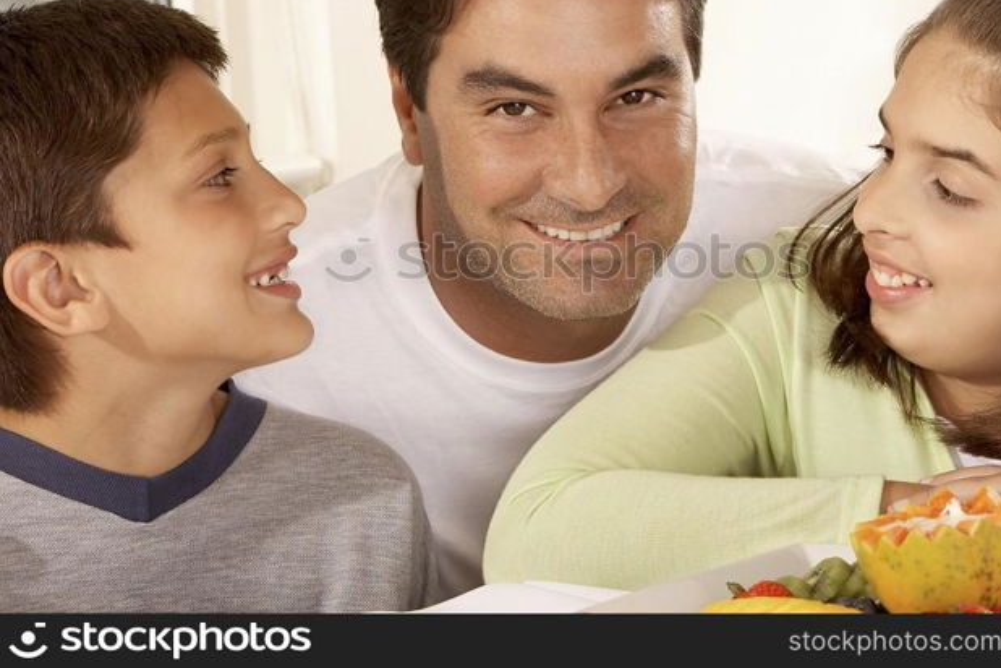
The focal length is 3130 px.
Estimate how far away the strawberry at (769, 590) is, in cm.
123.5
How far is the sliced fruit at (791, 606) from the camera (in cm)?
121.3
